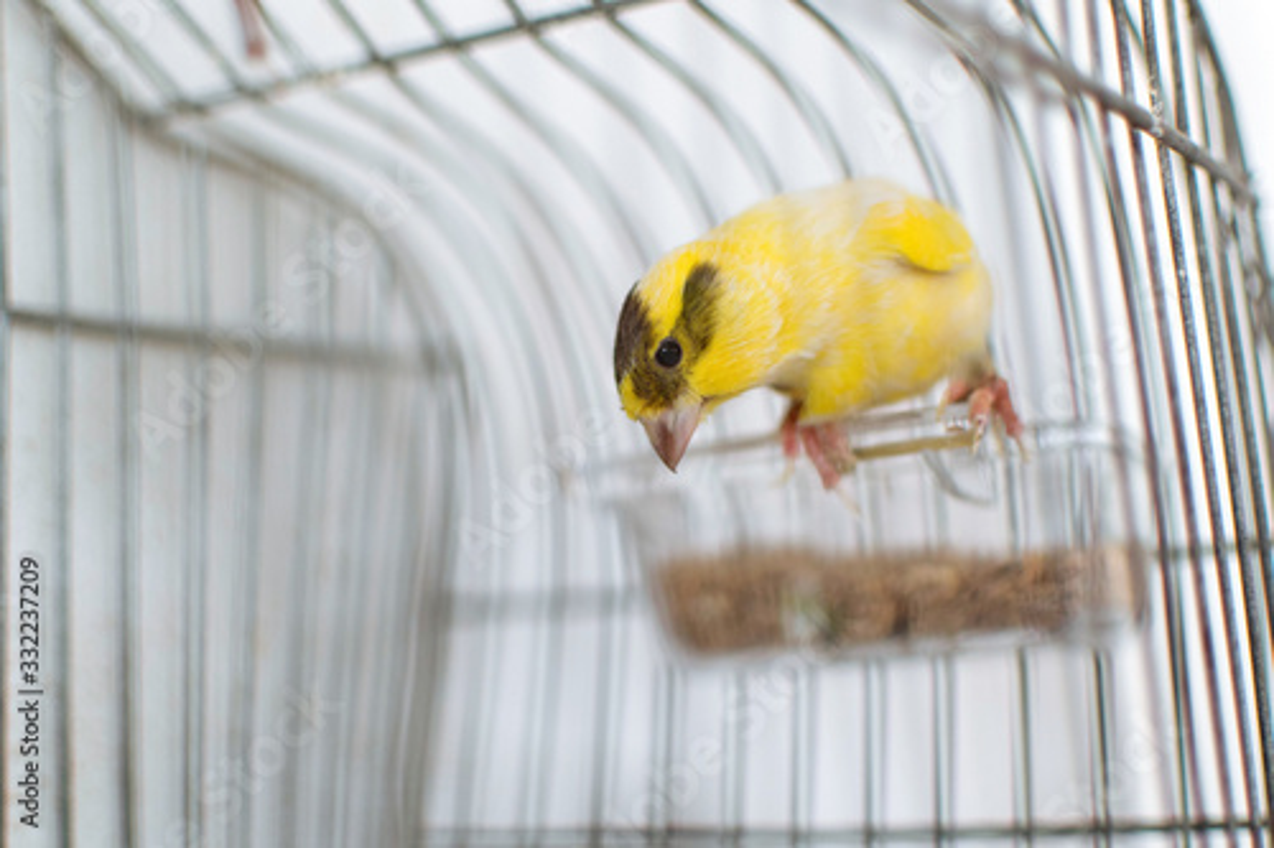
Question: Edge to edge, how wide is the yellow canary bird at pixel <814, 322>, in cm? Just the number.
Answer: 5.5

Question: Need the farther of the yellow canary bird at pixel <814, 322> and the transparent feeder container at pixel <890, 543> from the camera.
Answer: transparent feeder container

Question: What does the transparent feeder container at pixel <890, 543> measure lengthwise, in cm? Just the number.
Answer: 12.0

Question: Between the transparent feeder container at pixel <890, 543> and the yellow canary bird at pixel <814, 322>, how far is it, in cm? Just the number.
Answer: 10.4

